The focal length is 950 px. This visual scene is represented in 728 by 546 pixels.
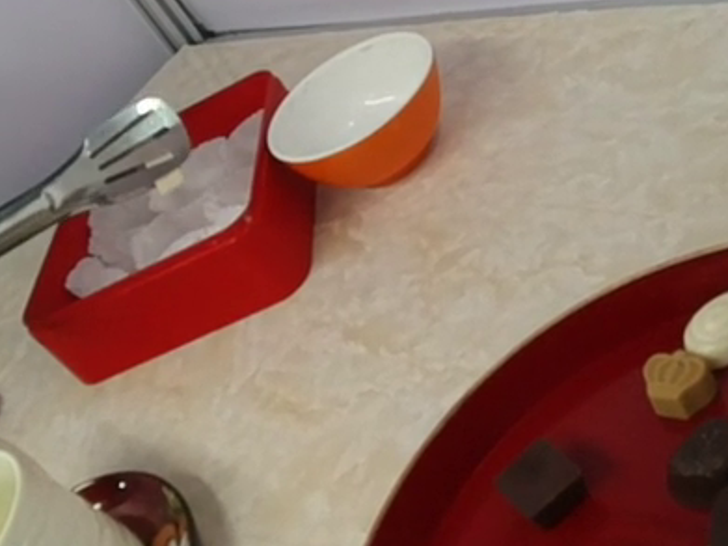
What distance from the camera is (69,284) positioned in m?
0.641

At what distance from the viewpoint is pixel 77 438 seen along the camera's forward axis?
0.576 meters

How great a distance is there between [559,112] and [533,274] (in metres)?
0.128

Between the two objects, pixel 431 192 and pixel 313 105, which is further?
pixel 313 105

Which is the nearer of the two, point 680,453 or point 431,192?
point 680,453

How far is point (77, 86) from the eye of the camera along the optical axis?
3.147ft

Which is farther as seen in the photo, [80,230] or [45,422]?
[80,230]

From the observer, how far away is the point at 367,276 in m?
0.531

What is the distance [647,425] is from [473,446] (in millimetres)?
72

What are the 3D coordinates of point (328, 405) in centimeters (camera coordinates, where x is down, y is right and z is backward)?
(6.6, -1.8, -47.6)

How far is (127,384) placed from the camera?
1.926 feet

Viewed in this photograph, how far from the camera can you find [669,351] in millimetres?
379

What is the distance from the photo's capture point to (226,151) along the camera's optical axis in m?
0.683

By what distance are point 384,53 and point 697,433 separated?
0.352 metres

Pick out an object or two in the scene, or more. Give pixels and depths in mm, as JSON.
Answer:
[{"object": "box", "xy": [177, 295], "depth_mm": 552}]

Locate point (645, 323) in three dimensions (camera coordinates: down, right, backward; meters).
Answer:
(0.022, 0.117, -0.388)

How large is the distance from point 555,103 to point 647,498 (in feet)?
0.912

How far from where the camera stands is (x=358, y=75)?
2.001 feet
